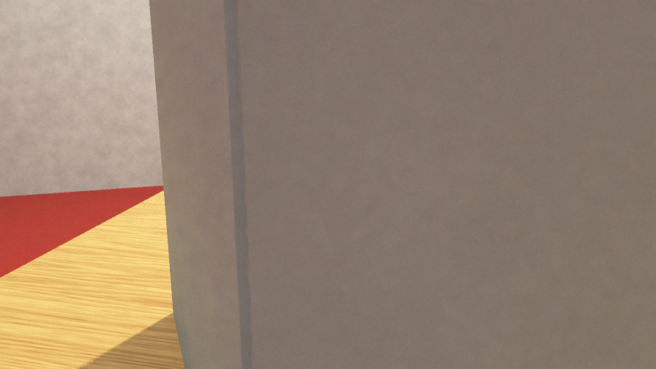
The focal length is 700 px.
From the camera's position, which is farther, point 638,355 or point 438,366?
point 638,355

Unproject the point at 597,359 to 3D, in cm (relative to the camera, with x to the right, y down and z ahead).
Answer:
(11.0, 7.2, 28.8)

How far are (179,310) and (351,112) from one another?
38.6cm

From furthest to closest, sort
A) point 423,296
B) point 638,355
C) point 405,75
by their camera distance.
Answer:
point 638,355, point 423,296, point 405,75

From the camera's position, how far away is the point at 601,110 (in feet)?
0.847

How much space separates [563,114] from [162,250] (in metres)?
0.649

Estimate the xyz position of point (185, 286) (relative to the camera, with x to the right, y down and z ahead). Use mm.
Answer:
(-96, 69, 476)

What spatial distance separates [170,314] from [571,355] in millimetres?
455

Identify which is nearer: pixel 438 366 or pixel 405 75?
pixel 405 75

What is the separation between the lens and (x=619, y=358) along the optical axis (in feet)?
0.955

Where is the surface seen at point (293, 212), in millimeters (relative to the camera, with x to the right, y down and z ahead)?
(-11, 9, 233)

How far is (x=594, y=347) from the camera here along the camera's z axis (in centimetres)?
28.6

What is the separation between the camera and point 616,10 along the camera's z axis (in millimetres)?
250

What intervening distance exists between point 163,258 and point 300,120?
61.5cm

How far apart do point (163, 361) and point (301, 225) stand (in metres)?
0.388

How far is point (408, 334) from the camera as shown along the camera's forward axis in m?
0.258

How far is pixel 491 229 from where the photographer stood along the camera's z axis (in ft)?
0.843

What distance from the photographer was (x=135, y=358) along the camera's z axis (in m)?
0.583

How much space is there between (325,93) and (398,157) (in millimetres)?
34

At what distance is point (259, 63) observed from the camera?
21.7 cm

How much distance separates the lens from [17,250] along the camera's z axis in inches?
101.84

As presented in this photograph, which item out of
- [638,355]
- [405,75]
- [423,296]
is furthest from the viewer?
[638,355]

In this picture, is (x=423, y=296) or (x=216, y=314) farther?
(x=216, y=314)
